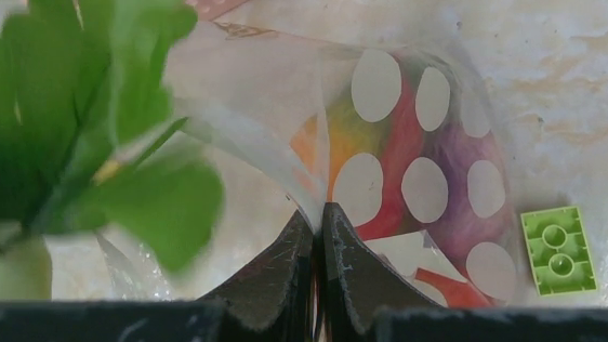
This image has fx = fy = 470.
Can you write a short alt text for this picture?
A dark gripper reaches over a clear plastic bag with a colourful spotted print, with green leaves and a green toy brick nearby.
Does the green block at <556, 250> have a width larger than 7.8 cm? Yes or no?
no
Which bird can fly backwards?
A hummingbird
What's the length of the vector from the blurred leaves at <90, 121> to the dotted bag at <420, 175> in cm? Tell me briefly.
Around 10.3 cm, point to point.
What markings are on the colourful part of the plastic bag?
Large white ovals
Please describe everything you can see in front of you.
My dark gripper is over a clear plastic bag printed with white ovals on a multicoloured background, lying on a pale, marked surface. Blurred green leaves fill the left side, and a green toy brick lies on the right. Part of something pinkish shows at the top edge.
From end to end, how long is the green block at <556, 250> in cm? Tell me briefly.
close to 4.6 cm
